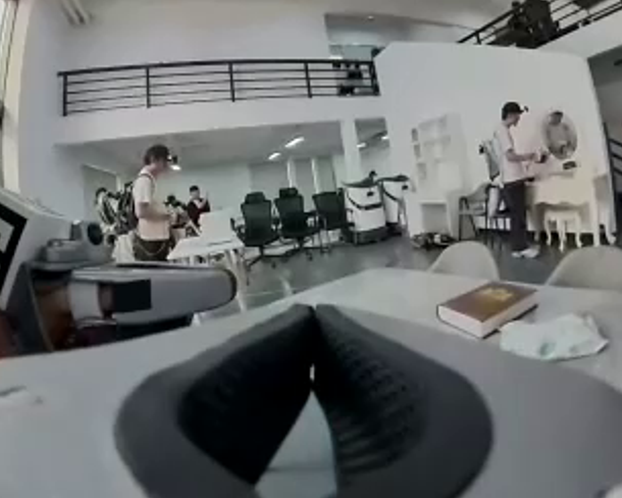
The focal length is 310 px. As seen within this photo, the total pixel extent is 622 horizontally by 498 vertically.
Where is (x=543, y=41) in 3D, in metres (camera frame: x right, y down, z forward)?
(4.253, -3.361, 3.780)

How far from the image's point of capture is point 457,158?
14.251 feet

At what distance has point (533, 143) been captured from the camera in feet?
10.77

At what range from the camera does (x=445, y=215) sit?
458.9cm

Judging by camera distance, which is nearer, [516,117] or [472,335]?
[472,335]

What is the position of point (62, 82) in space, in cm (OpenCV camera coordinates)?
(-469.6, -271.6, 414.5)

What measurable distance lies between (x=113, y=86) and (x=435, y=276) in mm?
6026

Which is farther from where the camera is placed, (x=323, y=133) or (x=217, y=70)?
(x=323, y=133)

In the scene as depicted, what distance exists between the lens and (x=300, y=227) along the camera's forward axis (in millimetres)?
5350

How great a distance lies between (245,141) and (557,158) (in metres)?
5.37

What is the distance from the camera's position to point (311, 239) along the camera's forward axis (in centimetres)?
577.7

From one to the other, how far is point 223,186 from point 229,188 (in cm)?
14.4

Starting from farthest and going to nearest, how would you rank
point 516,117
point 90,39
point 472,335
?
point 90,39
point 516,117
point 472,335

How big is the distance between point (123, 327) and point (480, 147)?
15.348 ft

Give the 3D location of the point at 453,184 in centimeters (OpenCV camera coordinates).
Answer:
(228.3, -93.1, 455.1)

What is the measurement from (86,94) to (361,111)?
5.45 meters

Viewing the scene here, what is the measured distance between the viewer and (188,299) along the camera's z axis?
18.6 centimetres

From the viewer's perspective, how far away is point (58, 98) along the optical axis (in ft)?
13.70

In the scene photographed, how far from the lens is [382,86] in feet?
18.28

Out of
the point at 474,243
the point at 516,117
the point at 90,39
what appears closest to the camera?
the point at 474,243

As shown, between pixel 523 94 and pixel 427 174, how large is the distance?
2.11 m

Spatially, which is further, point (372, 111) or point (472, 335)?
point (372, 111)

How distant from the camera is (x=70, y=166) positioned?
4835 mm
